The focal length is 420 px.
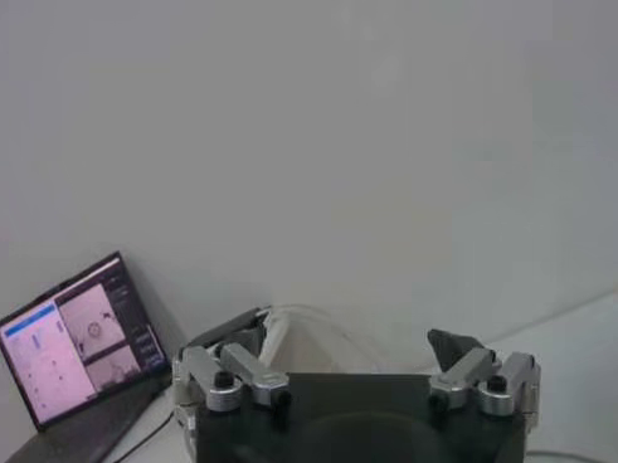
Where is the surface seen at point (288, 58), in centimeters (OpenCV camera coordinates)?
(-3.0, -26.9, 64.7)

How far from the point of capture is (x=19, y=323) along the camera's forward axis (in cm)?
87.3

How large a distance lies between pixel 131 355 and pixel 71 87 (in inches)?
19.52

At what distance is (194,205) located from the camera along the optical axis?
746 mm

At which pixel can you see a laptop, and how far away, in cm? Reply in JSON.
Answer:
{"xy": [69, 337], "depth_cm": 83.7}

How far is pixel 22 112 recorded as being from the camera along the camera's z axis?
2.550ft

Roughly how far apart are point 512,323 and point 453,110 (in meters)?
0.362

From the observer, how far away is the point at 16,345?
88.0cm

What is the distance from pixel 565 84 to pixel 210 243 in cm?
61.8

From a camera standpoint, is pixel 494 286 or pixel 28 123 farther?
pixel 28 123

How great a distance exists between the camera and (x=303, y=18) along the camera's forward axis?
24.69 inches

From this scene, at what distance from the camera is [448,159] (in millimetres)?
629

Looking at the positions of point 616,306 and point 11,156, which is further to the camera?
point 11,156

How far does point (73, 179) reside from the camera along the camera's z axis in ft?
2.582

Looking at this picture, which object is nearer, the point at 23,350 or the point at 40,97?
the point at 40,97

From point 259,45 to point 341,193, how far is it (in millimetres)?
264

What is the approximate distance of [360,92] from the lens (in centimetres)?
63.5

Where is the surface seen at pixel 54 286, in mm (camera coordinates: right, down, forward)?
(-510, 110, 859)
